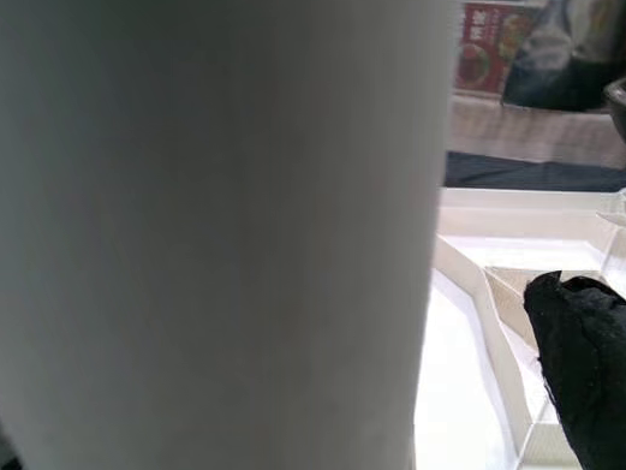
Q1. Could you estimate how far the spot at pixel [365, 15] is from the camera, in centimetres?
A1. Roughly 6.6 centimetres.

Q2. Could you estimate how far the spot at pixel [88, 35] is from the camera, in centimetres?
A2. Roughly 4.1 centimetres.

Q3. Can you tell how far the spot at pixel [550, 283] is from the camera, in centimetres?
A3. Roughly 9.2 centimetres.

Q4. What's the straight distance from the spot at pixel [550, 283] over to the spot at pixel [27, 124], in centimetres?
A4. Roughly 8.8 centimetres.

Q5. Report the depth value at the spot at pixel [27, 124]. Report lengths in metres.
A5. Roughly 0.044 metres.

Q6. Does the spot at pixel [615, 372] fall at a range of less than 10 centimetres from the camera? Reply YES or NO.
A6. YES.

